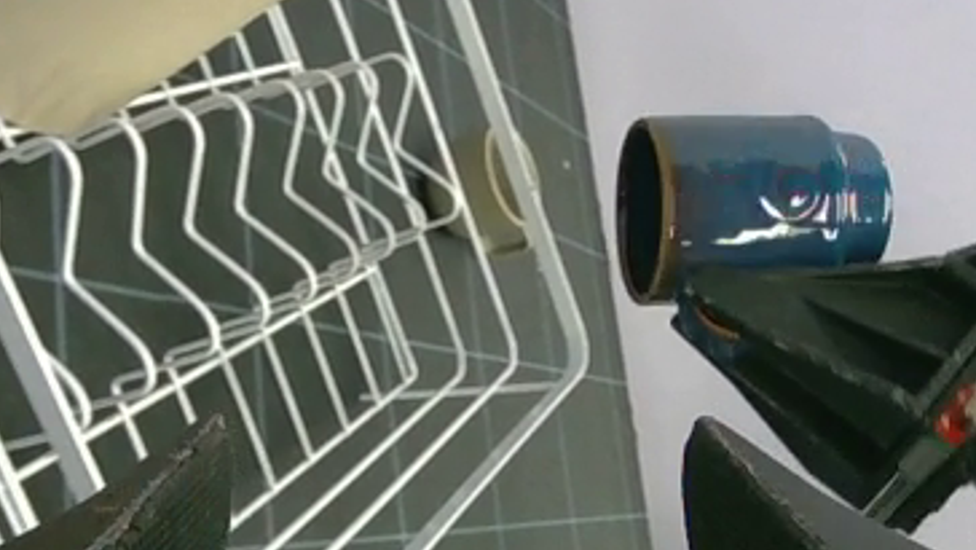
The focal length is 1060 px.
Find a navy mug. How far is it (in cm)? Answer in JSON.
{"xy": [741, 189], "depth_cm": 33.1}
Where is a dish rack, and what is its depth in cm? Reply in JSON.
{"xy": [282, 291], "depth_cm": 51.6}
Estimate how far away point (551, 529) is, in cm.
70.6
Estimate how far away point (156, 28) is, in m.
0.319
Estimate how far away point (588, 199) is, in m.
0.894
